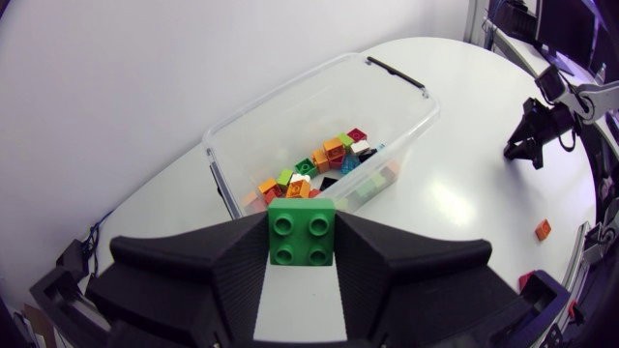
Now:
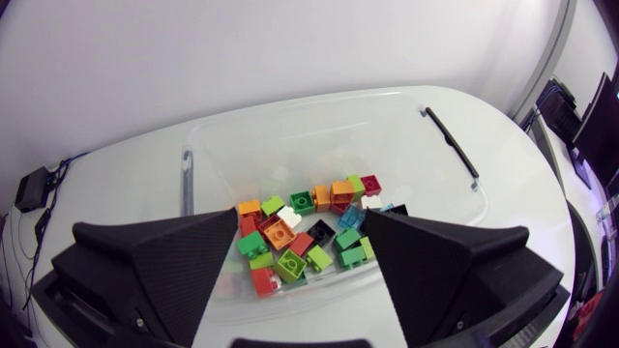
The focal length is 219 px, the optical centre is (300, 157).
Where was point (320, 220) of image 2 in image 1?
[325, 178]
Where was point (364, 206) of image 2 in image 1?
[355, 151]
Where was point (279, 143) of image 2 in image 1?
[271, 124]
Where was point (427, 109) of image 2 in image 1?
[370, 58]
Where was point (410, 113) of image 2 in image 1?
[358, 66]
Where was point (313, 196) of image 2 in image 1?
[313, 160]
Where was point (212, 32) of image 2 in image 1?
[188, 67]
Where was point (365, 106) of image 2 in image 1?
[322, 75]
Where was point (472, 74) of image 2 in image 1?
[420, 19]
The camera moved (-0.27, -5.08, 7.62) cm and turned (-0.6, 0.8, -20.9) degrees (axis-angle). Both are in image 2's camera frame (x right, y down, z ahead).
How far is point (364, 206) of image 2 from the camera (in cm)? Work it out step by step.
Match in image 1: (355, 151)
Lens distortion: small
With the camera's turn undone = (355, 151) rotated by (0.6, -0.8, 20.9) degrees = (351, 168)
Disparity in y = 168 − 206 = -38 px
Pixels from centre = 168 − 157 = 11 px
Depth = (focal length × move down − pixels from centre × move ahead) / disparity = (219 × (-5.08) − 11 × 7.62) / (-38) = (-1112.52 − 83.82) / (-38) = -1196.34 / (-38) = 31.5 cm
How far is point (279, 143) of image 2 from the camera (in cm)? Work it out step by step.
Match in image 1: (271, 124)
Lens distortion: small
With the camera's turn undone = (271, 124) rotated by (0.6, -0.8, 20.9) degrees = (282, 113)
Disparity in y = 113 − 143 = -30 px
Pixels from centre = 113 − 157 = -44 px
Depth = (focal length × move down − pixels from centre × move ahead) / disparity = (219 × (-5.08) − (-44) × 7.62) / (-30) = (-1112.52 − (-335.28)) / (-30) = -777.24 / (-30) = 25.9 cm
